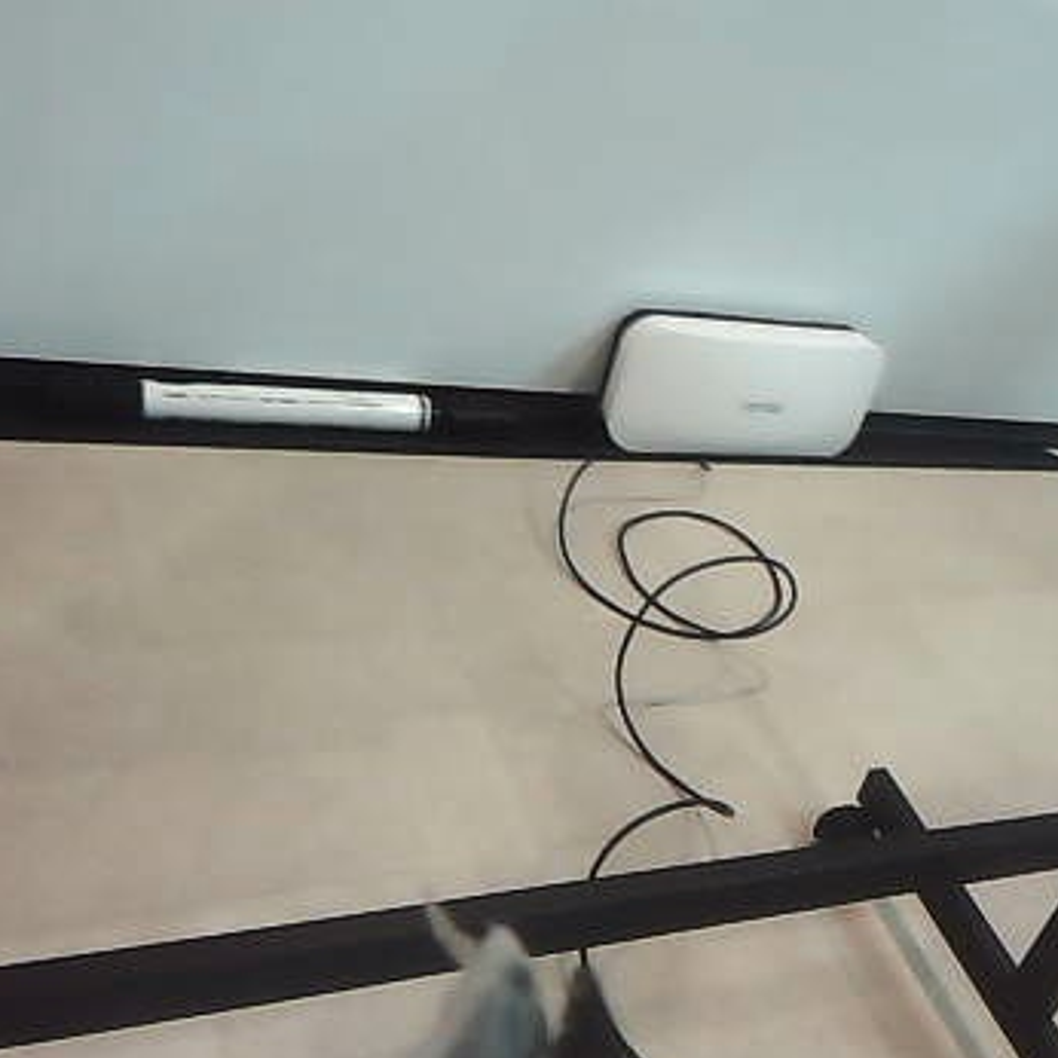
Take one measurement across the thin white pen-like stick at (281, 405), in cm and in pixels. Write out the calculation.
Real size ≈ 10.8 cm
Endpoints: (141, 399), (431, 413)
Size in the image = √((431 - 141)² + (413 - 399)²) = 290 px
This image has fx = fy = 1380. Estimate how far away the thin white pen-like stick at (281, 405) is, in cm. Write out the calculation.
Depth = focal length × real size / size in the image = 1380 × 10.8 / 290 = 51.4 cm
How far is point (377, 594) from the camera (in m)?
1.510
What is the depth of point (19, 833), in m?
1.134
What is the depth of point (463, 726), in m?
1.385
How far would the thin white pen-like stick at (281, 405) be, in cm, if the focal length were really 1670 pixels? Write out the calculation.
Depth = focal length × real size / size in the image = 1670 × 10.8 / 290 = 62.2 cm
